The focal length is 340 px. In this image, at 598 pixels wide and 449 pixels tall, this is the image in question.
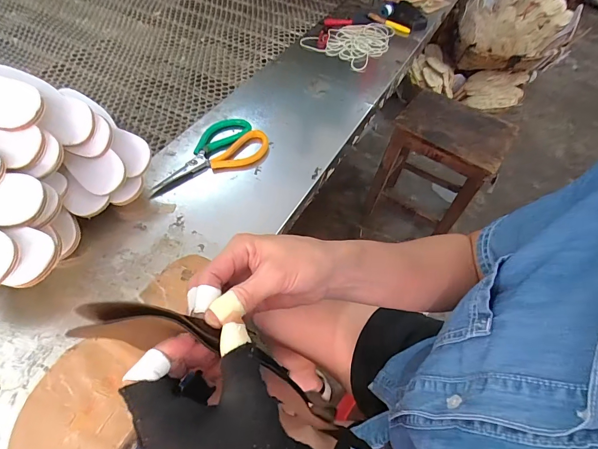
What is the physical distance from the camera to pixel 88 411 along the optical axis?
319 mm

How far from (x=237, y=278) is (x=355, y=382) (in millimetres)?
343

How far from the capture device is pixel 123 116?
1.980ft

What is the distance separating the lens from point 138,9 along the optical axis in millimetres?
835

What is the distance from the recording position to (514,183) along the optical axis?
1480mm

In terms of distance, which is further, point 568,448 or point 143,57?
point 143,57

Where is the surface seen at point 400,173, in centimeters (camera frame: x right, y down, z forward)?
(42.4, -21.3, 141.4)

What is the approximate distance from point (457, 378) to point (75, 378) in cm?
35.1

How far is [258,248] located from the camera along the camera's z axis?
25.9 cm

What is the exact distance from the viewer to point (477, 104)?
5.099 feet

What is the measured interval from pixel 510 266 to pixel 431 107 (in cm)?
91.1

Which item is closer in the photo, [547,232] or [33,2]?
[547,232]

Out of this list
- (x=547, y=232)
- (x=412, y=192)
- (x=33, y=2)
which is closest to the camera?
(x=547, y=232)

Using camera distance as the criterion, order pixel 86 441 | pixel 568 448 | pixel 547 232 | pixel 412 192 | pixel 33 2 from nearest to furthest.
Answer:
pixel 568 448 → pixel 547 232 → pixel 86 441 → pixel 33 2 → pixel 412 192

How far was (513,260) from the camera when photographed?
248 mm

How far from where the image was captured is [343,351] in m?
0.521

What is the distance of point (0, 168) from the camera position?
0.337m

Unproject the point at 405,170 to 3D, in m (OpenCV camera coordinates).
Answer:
(0.447, -0.226, 1.415)

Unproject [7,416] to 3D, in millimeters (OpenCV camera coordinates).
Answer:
(-273, 179, 314)

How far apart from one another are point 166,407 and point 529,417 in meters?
0.205

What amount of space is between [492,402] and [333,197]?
48.96 inches

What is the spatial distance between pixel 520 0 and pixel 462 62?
1.176 feet

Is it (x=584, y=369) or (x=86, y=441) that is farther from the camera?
(x=86, y=441)
